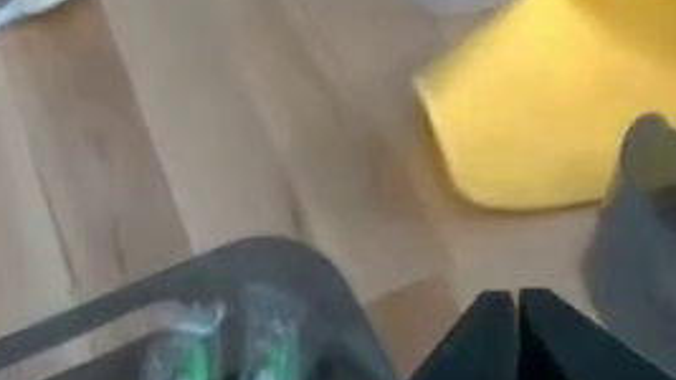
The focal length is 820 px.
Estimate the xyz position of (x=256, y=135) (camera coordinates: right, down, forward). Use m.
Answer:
(-0.031, -0.022, 0.339)

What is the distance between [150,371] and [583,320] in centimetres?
16.0

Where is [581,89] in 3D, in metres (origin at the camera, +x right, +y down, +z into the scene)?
(0.102, -0.042, 0.334)

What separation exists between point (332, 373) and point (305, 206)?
71 millimetres

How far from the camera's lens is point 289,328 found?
22.9 cm

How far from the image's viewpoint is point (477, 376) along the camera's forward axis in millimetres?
76

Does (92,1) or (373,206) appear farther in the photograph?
(92,1)

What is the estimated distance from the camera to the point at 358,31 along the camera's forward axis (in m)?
0.365

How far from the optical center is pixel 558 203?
1.053ft

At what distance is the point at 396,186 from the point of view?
1.077 ft

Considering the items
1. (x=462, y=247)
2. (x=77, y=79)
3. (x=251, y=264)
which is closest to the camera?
(x=251, y=264)

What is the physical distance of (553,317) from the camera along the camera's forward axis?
9.1 centimetres

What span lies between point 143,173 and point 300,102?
0.069 metres

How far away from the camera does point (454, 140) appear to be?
0.304m

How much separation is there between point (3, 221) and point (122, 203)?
1.65 inches

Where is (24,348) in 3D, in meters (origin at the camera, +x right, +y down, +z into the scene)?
(-0.077, 0.039, 0.216)

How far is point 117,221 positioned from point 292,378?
121mm

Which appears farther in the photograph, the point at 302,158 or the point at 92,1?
the point at 92,1

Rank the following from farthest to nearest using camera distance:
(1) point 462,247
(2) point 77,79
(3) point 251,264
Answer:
(2) point 77,79
(1) point 462,247
(3) point 251,264

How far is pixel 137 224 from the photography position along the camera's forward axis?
320mm

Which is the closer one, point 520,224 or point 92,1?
point 520,224

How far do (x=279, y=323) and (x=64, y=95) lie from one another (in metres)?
0.168

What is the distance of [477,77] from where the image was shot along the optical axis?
1.021 ft
